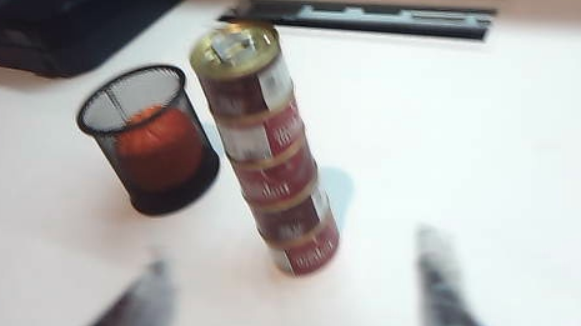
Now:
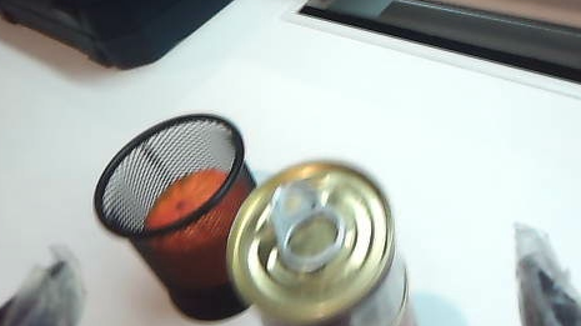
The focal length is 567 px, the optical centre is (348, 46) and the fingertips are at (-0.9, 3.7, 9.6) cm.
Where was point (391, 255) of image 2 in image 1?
[280, 52]
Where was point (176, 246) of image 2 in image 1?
[142, 147]
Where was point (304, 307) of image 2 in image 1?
[232, 72]
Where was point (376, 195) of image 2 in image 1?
[270, 31]
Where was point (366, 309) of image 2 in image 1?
[267, 76]
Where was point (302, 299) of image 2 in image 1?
[232, 70]
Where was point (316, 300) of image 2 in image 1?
[239, 69]
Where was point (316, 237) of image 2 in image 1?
[238, 48]
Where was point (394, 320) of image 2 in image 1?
[285, 95]
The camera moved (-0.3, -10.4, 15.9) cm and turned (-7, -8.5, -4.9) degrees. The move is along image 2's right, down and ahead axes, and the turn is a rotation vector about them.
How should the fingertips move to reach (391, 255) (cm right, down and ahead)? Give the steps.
In image 1: (280, 52)
Lens distortion: small
With the camera's turn undone = (280, 52) rotated by (7, 8.5, 4.9) degrees = (367, -20)
Parallax in y = -20 - 255 = -275 px
Pixels from centre = -20 - 46 = -66 px
Depth = (focal length * move down - pixels from centre * move ahead) / parallax = (567 * (-10.4) - (-66) * 15.9) / (-275) = (-5896.8 - (-1049.4)) / (-275) = -4847.4 / (-275) = 17.6 cm
Right of the camera = (x - centre x) * depth / focal length = (391 - 348) * 17.6 / 567 = 1.3 cm
Down from the camera = (y - centre y) * depth / focal length = (255 - 46) * 17.6 / 567 = 6.5 cm
Offset = (right, down, depth) - fingertips = (1.3, 6.5, 17.6) - (-0.9, 3.7, 9.6) = (2.2, 2.8, 8.0) cm
Is that point where the fingertips would close? no
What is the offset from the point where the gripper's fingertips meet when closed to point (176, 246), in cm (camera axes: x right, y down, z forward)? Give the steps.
In image 1: (142, 147)
Lens distortion: small
With the camera's turn undone = (142, 147) rotated by (7, 8.5, 4.9) degrees = (230, 61)
Parallax in y = 61 - 246 = -185 px
Pixels from centre = 61 - 46 = 15 px
Depth = (focal length * move down - pixels from centre * move ahead) / parallax = (567 * (-10.4) - 15 * 15.9) / (-185) = (-5896.8 - 238.5) / (-185) = -6135.3 / (-185) = 33.2 cm
Right of the camera = (x - centre x) * depth / focal length = (176 - 348) * 33.2 / 567 = -10.1 cm
Down from the camera = (y - centre y) * depth / focal length = (246 - 46) * 33.2 / 567 = 11.7 cm
Offset = (right, down, depth) - fingertips = (-10.1, 11.7, 33.2) - (-0.9, 3.7, 9.6) = (-9.2, 8.0, 23.6) cm
Is that point where the fingertips would close? no
